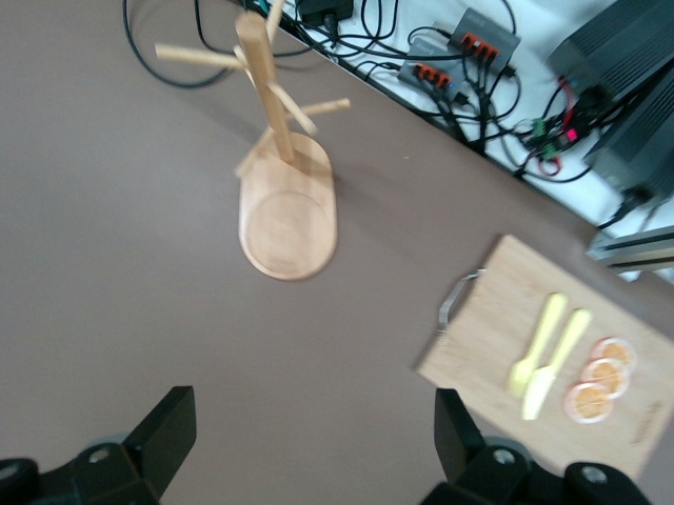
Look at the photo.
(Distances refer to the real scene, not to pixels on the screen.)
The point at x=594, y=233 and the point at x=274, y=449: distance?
56.6 cm

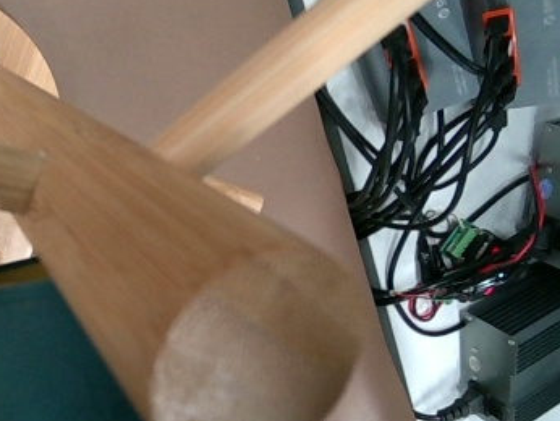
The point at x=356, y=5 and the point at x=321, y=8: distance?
0.5 cm

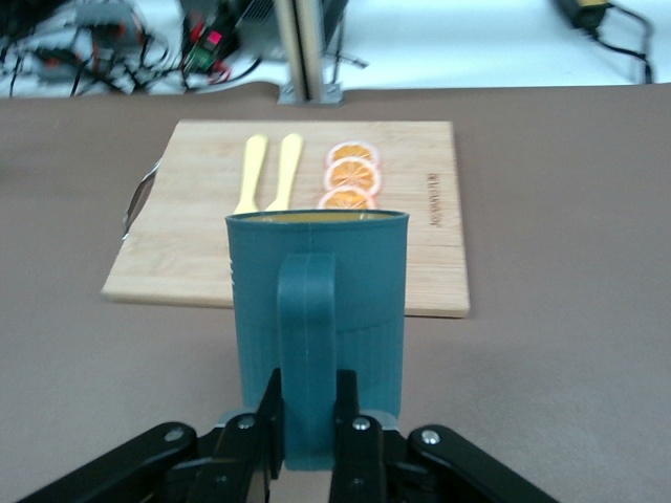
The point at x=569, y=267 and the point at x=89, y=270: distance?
46.0 cm

